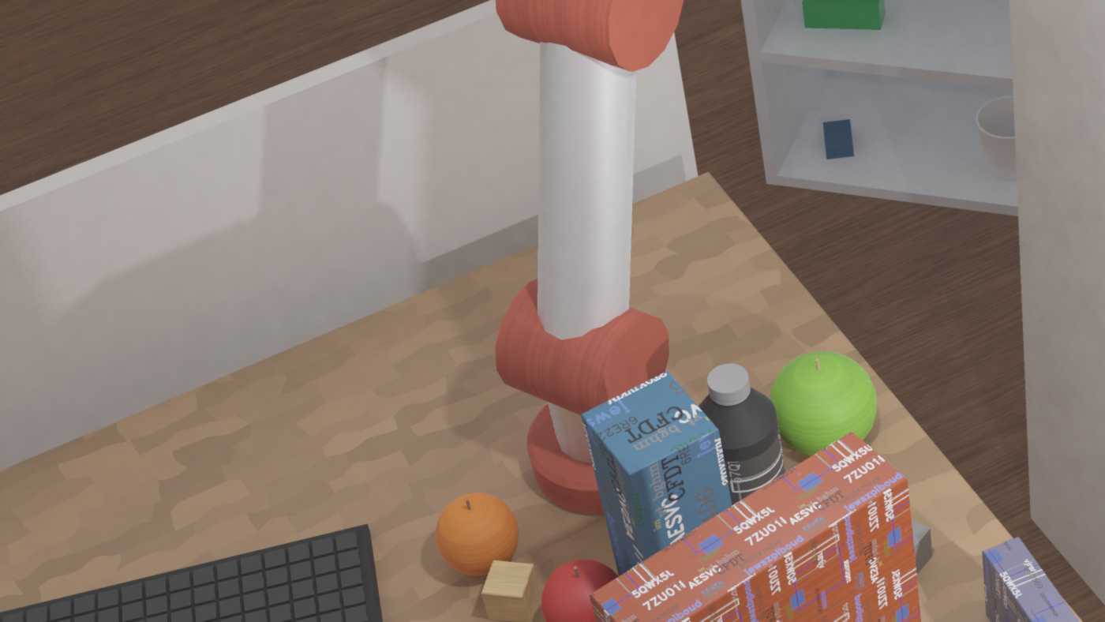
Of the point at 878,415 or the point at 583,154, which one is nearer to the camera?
the point at 583,154

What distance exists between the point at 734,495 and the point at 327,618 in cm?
31.9

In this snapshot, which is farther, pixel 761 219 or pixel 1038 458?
pixel 761 219

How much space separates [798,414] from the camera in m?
1.709

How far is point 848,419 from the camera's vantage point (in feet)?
5.597

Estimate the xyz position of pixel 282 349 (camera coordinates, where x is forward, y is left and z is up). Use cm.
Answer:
(202.6, 24.2, -3.4)

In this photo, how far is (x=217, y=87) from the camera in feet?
11.248

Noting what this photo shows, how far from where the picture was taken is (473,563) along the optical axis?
1694 mm

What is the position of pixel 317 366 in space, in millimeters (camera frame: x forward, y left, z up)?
(1928, 200, -47)

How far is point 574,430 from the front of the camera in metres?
1.723

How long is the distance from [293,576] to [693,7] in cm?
180.6

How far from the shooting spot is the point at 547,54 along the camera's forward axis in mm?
1570

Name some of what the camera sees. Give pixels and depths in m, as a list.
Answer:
- box [654, 468]: 1.519 m

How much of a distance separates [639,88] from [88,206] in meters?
0.499

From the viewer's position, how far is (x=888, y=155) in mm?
3024

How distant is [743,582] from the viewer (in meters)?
1.279

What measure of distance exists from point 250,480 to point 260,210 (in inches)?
9.38
